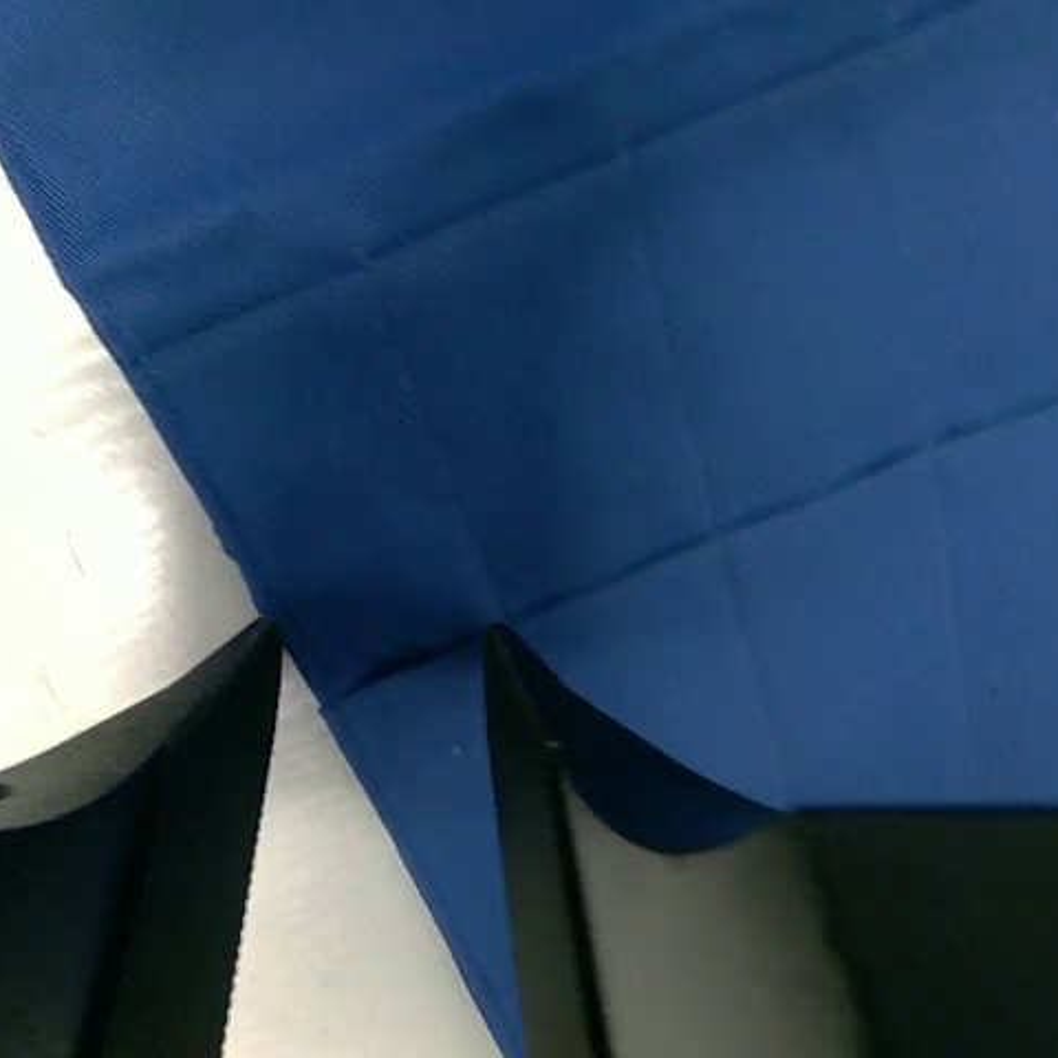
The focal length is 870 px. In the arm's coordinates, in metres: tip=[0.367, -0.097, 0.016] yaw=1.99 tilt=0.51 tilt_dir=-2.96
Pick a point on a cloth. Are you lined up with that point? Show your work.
Cloth: at (673, 336)
Going straight down, the gripper lands at: (378, 635)
Offset right in the image ≈ 0.047 m
Offset up in the image ≈ 0.050 m
Image right, in the arm's axes = (cos(yaw), sin(yaw)) = (cos(1.99), sin(1.99)) = (-0.407, 0.913)
Image up, in the arm's axes = (-sin(yaw), cos(yaw)) = (-0.913, -0.407)
Move = offset right × image right + offset up × image up = 0.047 × (-0.407, 0.913) + 0.050 × (-0.913, -0.407) = (-0.065, 0.023) m
Target = tip + move = (0.367, -0.097) + (-0.065, 0.023) = (0.302, -0.074) m
Length of the move = √((-0.065)² + 0.023²) = 0.069 m
Lined up (within 0.02 m)? 0.069 ≥ 0.02, so no
